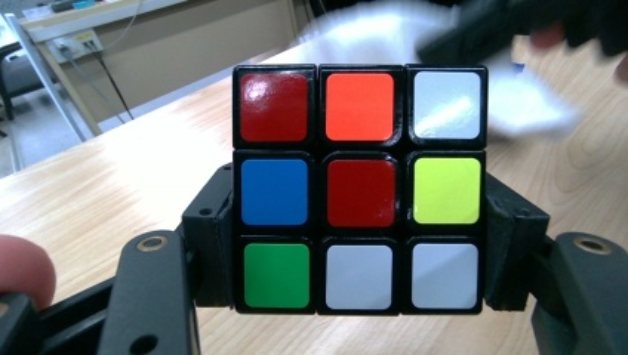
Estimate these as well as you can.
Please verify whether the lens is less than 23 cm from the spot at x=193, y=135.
no
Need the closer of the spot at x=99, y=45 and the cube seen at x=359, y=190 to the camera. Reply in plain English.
Between the spot at x=99, y=45 and the cube seen at x=359, y=190, the lens is nearest to the cube seen at x=359, y=190.
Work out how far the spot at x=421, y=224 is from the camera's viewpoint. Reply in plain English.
From the look of it, the spot at x=421, y=224 is 8.0 cm from the camera.
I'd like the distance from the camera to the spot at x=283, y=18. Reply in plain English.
Relative to the camera, the spot at x=283, y=18 sits at a depth of 173.6 cm.
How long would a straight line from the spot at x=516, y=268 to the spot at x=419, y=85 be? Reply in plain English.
The 3D distance between the spot at x=516, y=268 and the spot at x=419, y=85 comes to 4.9 cm.
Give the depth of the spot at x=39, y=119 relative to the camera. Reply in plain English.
The distance from the camera to the spot at x=39, y=119 is 251.4 cm.
